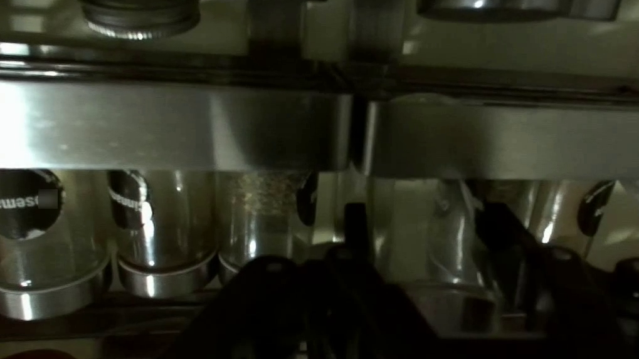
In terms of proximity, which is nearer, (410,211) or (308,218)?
(410,211)

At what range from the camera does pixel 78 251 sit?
187 mm

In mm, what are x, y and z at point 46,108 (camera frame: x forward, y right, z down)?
(127, -73, -19)

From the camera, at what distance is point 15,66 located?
0.187 meters

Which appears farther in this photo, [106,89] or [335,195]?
[335,195]

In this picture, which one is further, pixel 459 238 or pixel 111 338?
pixel 111 338

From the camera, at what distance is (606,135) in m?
0.151

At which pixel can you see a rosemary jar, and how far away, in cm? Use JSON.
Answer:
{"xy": [47, 260], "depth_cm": 18.0}

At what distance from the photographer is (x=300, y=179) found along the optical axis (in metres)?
0.188

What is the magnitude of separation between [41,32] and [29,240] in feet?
0.284

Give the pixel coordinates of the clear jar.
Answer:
(411, 228)

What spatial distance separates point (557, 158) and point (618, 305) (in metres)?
0.056

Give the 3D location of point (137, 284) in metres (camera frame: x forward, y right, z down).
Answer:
(0.199, -0.077, 0.045)

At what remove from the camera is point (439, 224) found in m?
0.161

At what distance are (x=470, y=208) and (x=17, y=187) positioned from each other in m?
0.159

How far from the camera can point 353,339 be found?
9.9 centimetres

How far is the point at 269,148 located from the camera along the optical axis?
13.8 centimetres

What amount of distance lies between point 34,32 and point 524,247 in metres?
0.205

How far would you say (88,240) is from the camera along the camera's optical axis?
0.189m
